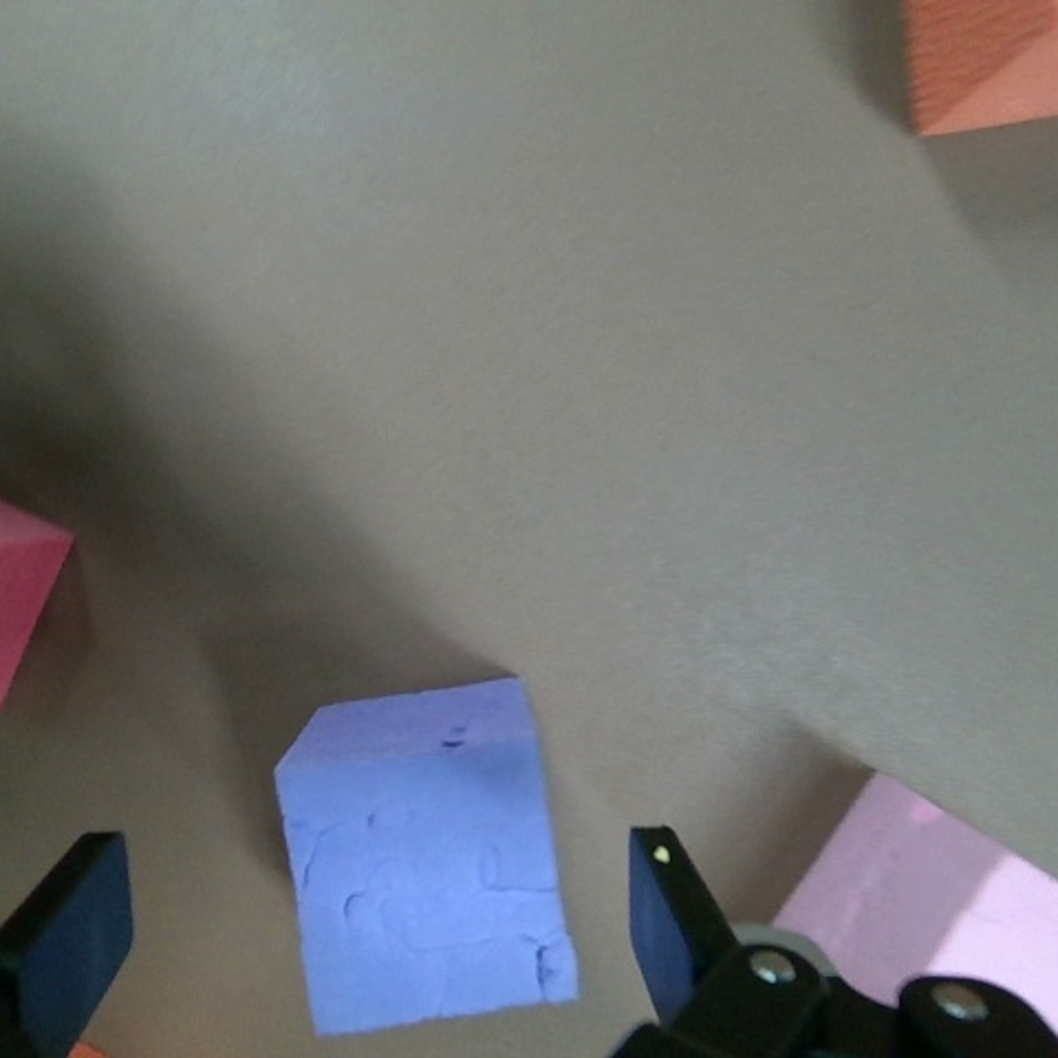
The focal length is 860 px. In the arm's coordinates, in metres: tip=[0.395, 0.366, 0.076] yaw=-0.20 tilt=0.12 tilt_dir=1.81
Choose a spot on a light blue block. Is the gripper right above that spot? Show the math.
Light blue block: pixel (415, 805)
Going straight down, the gripper lands at: (391, 808)
Error right in the image ≈ 0.005 m
Error up in the image ≈ 0.001 m
Image right, in the arm's axes = (cos(yaw), sin(yaw)) = (cos(-0.20), sin(-0.20)) = (0.980, -0.199)
Image up, in the arm's axes = (-sin(yaw), cos(yaw)) = (0.199, 0.980)
Move = error right · image right + error up · image up = 0.005 · (0.980, -0.199) + 0.001 · (0.199, 0.980) = (0.005, 0.000) m
Target = tip + move = (0.395, 0.366) + (0.005, 0.000) = (0.400, 0.366) m
Distance to move = √(0.005² + 0.000²) = 0.005 m
Lined up (within 0.02 m)? 0.005 < 0.02, so yes
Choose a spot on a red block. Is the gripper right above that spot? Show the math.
Red block: pixel (992, 60)
Going straight down, the gripper lands at: (391, 808)
Error right in the image ≈ 0.144 m
Error up in the image ≈ 0.172 m
Image right, in the arm's axes = (cos(yaw), sin(yaw)) = (cos(-0.20), sin(-0.20)) = (0.980, -0.199)
Image up, in the arm's axes = (-sin(yaw), cos(yaw)) = (0.199, 0.980)
Move = error right · image right + error up · image up = 0.144 · (0.980, -0.199) + 0.172 · (0.199, 0.980) = (0.175, 0.140) m
Target = tip + move = (0.395, 0.366) + (0.175, 0.140) = (0.570, 0.506) m
Distance to move = √(0.175² + 0.140²) = 0.224 m
Lined up (within 0.02 m)? 0.224 ≥ 0.02, so no
